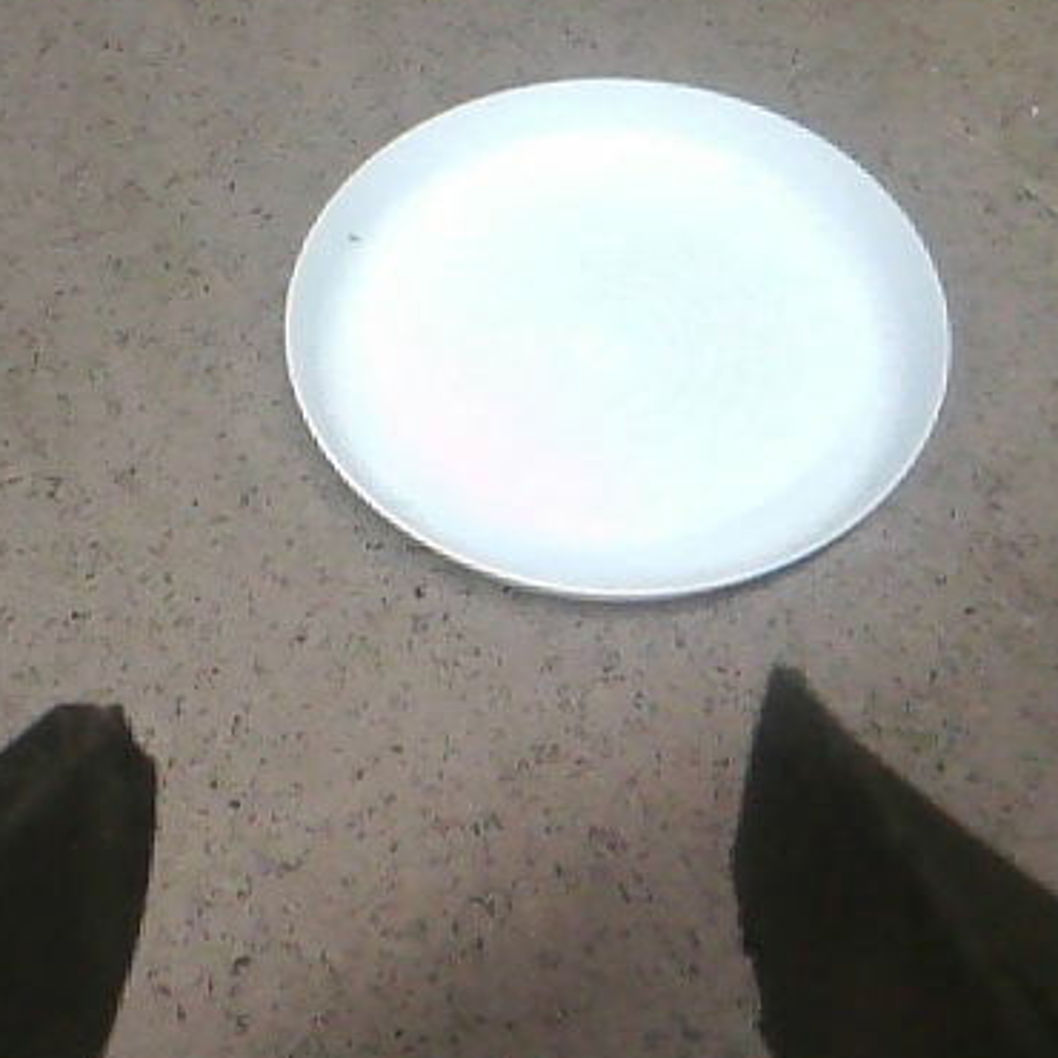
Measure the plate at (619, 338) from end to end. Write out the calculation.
True size ≈ 18.1 cm
Endpoints: (287, 340), (947, 340)
Size in pixels = 947 − 287 = 660 px
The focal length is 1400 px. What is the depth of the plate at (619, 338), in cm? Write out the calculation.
Distance from the camera = focal length × true size / size in pixels = 1400 × 18.1 / 660 = 38.4 cm
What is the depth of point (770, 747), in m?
0.117
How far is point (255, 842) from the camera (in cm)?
33.4
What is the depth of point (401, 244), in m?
0.424
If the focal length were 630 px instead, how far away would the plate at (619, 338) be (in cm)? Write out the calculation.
Distance from the camera = focal length × true size / size in pixels = 630 × 18.1 / 660 = 17.3 cm
